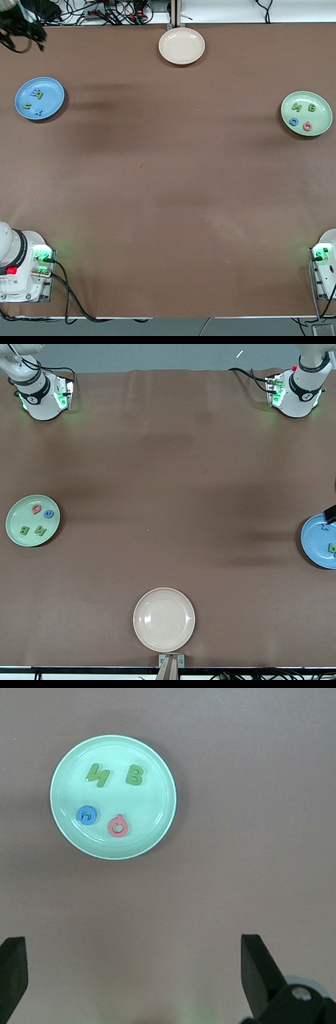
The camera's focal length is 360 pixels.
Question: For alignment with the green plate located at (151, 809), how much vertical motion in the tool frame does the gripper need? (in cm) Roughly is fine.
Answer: 1 cm up.

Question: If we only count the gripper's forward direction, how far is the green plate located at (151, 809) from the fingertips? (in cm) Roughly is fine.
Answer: 43 cm.

